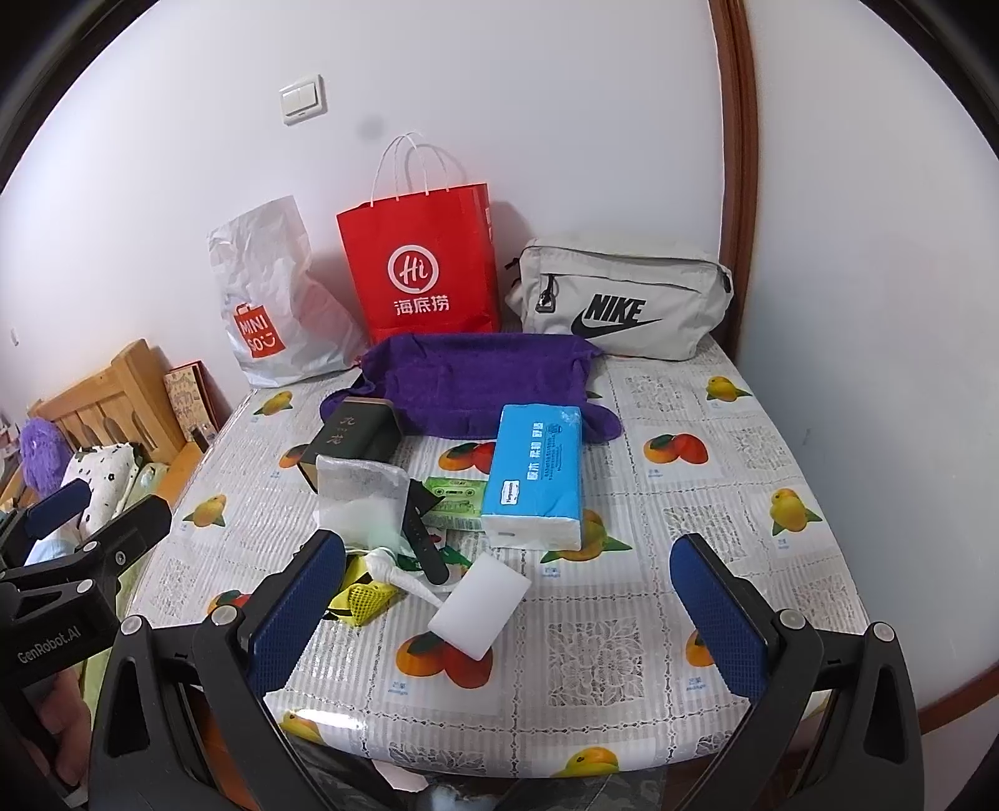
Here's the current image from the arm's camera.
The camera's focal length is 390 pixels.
Quick check: the blue tissue pack wider than 4.7 inches? Yes or no?
no
how far the purple towel near (449, 387) from the green packet near (459, 511)
(Unit: inches) Roughly is fine. Just the number.
10
